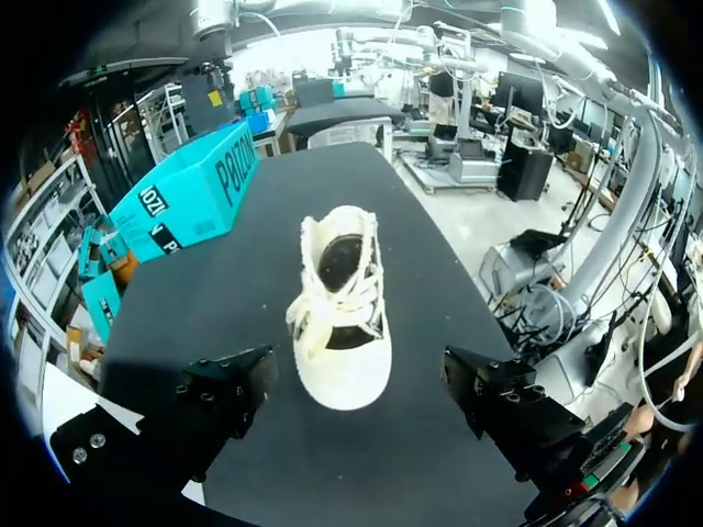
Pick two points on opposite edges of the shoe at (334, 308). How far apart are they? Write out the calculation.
True size: about 9.1 cm
Endpoints: (286, 314), (384, 303)
Size in the image = sqrt((384 - 286)^2 + (314 - 303)^2) = 99 px
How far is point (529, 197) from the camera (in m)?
1.79
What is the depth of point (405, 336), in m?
0.25
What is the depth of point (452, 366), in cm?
9.8
